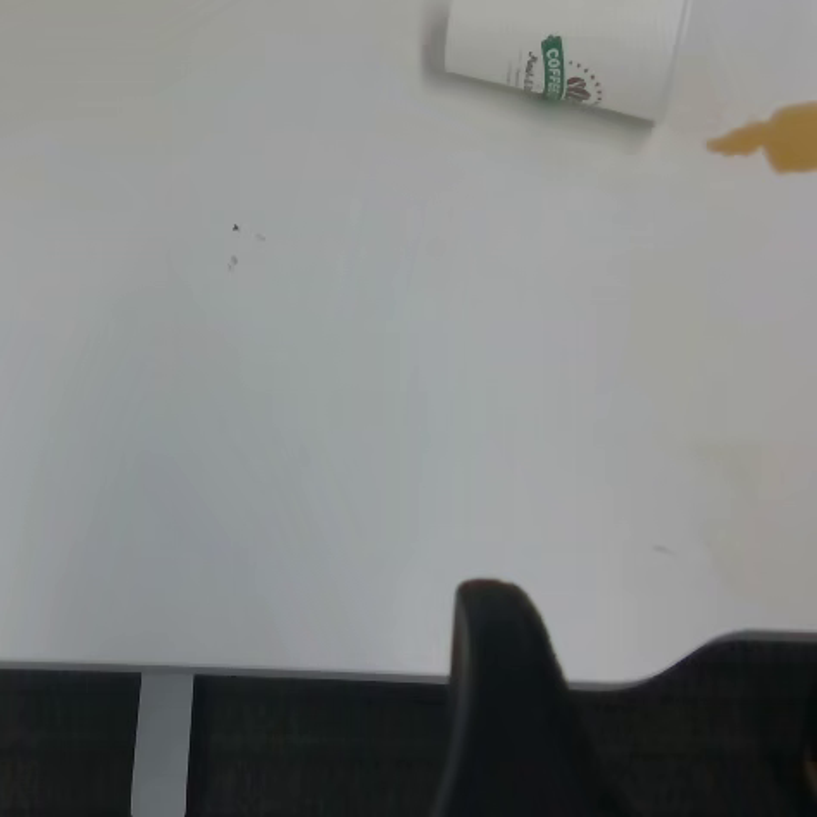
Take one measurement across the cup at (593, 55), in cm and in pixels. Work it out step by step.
Actual size ~ 12.4 cm
Opposite edges: (445, 55), (674, 55)
Size in the image = 674 - 445 = 229 px
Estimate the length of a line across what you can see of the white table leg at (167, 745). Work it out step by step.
Actual size ~ 6.4 cm
Opposite edges: (135, 743), (188, 747)
Size in the image = sqrt((188 - 135)**2 + (747 - 743)**2) = 53 px
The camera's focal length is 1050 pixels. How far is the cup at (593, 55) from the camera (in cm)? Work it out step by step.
Distance = focal length * actual size / size in the image = 1050 * 12.4 / 229 = 56.9 cm
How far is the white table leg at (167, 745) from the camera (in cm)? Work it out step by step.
Distance = focal length * actual size / size in the image = 1050 * 6.4 / 53 = 126.8 cm
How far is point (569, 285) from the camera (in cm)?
55.7
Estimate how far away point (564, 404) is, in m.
0.527
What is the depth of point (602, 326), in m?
0.547
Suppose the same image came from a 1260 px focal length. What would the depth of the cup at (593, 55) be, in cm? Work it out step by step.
Distance = focal length * actual size / size in the image = 1260 * 12.4 / 229 = 68.2 cm
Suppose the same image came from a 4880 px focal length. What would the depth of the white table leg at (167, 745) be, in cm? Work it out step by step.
Distance = focal length * actual size / size in the image = 4880 * 6.4 / 53 = 589.3 cm
